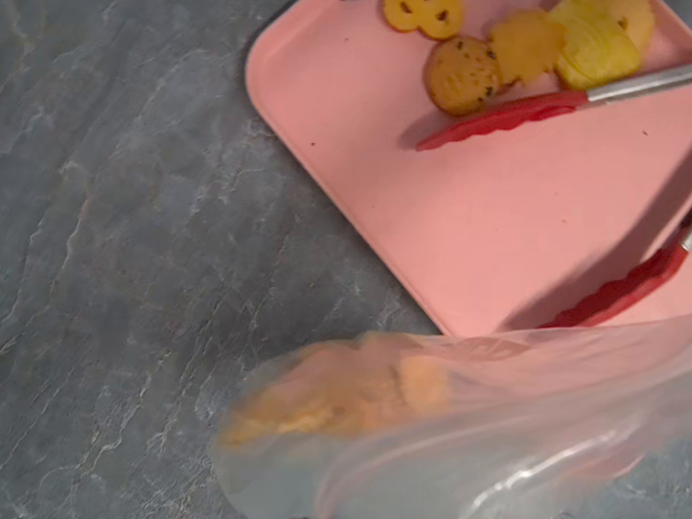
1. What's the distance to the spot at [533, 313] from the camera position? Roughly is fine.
28 cm
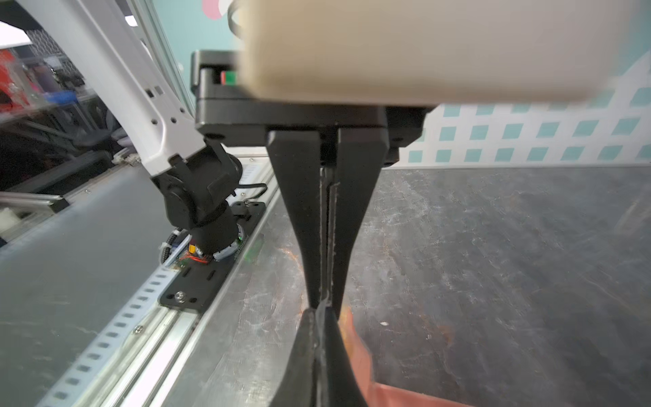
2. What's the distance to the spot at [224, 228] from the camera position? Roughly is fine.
32 cm
